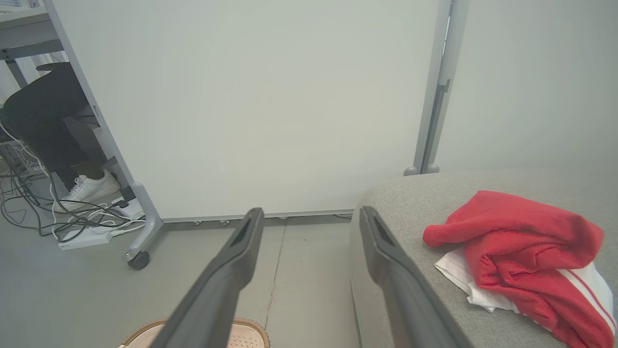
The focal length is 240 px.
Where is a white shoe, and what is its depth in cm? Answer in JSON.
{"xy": [91, 189], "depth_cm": 123.7}
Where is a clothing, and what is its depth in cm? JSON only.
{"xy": [50, 99], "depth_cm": 105.2}
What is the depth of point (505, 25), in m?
0.58
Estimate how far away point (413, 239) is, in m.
0.36
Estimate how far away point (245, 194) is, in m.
0.86
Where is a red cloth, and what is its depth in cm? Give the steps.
Location: (528, 238)
Edges: (510, 300), (569, 211)
Size in pixels = √((569 - 510)² + (300 - 211)²) = 107 px
Real size ≈ 9.9 cm
Distance from the camera = focal length × real size / size in pixels = 240 × 9.9 / 107 = 22.2 cm
